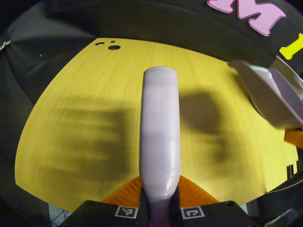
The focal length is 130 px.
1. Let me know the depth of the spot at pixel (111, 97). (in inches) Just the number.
11.7
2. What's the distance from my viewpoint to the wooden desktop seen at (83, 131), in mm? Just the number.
241
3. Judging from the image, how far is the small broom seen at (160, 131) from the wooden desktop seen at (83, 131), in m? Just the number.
0.203
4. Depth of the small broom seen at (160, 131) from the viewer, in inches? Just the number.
4.4
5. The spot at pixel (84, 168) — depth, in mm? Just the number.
200
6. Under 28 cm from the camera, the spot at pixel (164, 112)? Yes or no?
yes
